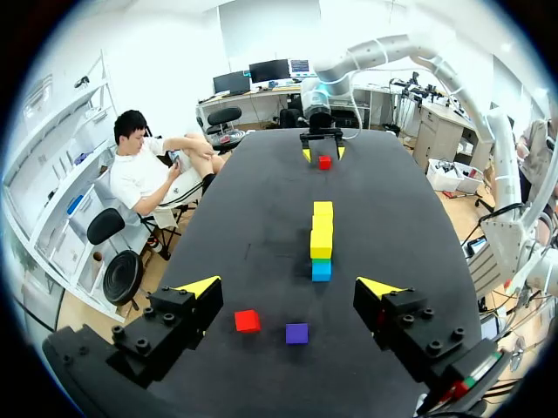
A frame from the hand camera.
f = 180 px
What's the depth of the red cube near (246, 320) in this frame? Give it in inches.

9.2 inches

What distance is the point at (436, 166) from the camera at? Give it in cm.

143.9 centimetres

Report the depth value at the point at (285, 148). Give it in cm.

64.2 centimetres

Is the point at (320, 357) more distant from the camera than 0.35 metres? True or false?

false

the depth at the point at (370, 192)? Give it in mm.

437 millimetres

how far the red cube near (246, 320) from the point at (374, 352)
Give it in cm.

20.4 centimetres

